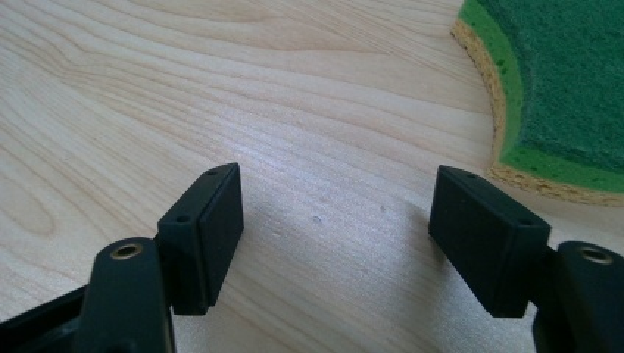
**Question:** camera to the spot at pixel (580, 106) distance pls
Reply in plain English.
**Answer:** The spot at pixel (580, 106) sits 4.0 inches from the camera.

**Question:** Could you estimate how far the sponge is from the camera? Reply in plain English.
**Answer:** The sponge has a depth from the camera of 4.1 inches.

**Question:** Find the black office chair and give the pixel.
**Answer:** I don't see any black office chair in this image.

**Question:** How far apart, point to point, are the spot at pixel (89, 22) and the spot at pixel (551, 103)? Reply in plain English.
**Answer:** The actual distance between the spot at pixel (89, 22) and the spot at pixel (551, 103) is close to 7.9 inches.

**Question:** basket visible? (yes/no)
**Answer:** No.

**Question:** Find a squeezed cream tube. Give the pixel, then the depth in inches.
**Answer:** I can't find the squeezed cream tube in this picture.

